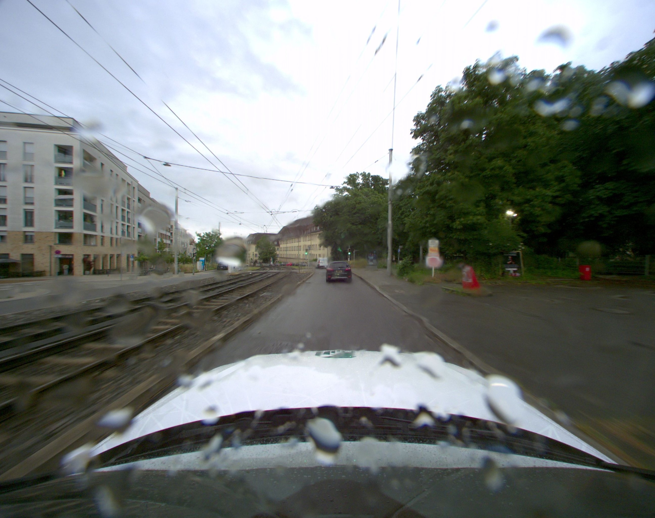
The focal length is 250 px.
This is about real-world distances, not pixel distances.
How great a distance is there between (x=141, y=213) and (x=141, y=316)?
225 feet

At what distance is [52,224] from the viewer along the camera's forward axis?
1291 inches

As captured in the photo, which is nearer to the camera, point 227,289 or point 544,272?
point 227,289

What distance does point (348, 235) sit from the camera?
5001 centimetres

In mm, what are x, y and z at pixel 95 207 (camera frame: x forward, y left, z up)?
(37504, 36242, 7513)

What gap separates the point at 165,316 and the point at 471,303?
9171mm

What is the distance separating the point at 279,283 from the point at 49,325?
961 centimetres

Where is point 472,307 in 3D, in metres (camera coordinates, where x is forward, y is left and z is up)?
(7.05, -4.03, -1.42)

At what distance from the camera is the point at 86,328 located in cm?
580

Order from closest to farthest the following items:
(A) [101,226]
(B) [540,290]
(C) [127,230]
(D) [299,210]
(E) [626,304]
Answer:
(E) [626,304] → (B) [540,290] → (D) [299,210] → (A) [101,226] → (C) [127,230]

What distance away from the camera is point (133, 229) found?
177ft

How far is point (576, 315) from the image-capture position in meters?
6.09

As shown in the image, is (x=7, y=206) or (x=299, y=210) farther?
(x=7, y=206)

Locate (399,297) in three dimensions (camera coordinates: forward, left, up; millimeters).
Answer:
(9228, -2522, -1473)

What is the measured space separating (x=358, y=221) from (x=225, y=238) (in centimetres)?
2903

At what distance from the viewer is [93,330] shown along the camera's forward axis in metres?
5.61

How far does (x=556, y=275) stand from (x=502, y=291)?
765cm

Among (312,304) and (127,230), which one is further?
(127,230)

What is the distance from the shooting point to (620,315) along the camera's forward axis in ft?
19.7

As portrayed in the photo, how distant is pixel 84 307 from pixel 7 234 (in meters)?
40.8

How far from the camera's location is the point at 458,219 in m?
13.1

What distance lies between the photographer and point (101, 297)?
11193mm

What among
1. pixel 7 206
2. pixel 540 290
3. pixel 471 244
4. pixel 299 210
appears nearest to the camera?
pixel 540 290
